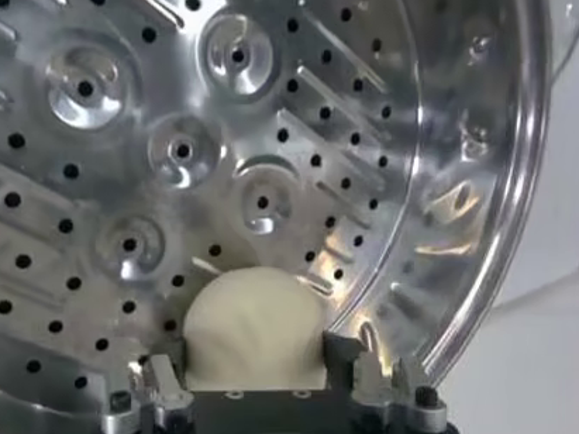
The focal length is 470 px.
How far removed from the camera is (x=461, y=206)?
25.5 cm

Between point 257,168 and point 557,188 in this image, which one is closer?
point 257,168

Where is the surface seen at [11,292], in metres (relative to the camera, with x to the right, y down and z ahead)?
(-0.125, 0.034, 0.194)

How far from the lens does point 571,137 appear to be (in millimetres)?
595

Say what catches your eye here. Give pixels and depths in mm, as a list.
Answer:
- perforated tray (120, 157): 205 mm

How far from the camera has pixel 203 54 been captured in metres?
0.215

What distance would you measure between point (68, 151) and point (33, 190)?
23 millimetres

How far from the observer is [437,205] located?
0.268 metres

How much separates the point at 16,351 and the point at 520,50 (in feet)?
0.855

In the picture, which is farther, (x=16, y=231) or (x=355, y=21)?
(x=355, y=21)

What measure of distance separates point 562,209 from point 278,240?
503mm

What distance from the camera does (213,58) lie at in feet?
0.713

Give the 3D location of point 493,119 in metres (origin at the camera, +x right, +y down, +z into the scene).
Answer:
(0.097, -0.047, 0.237)

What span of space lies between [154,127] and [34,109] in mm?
51

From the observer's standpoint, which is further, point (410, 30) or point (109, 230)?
point (410, 30)

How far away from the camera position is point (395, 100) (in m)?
0.272

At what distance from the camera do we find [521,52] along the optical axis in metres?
0.214

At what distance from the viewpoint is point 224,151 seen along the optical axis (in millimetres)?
229
